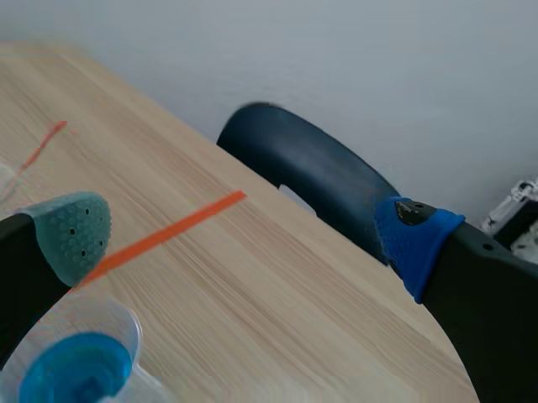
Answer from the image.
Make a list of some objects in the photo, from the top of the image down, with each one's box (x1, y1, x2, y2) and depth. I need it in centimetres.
dark blue chair: [217, 103, 398, 263]; 66.0 cm
clear plastic cup: [0, 161, 15, 219]; 44.6 cm
orange tape strip: [79, 191, 246, 288]; 39.3 cm
clear plastic cup: [0, 292, 173, 403]; 28.1 cm

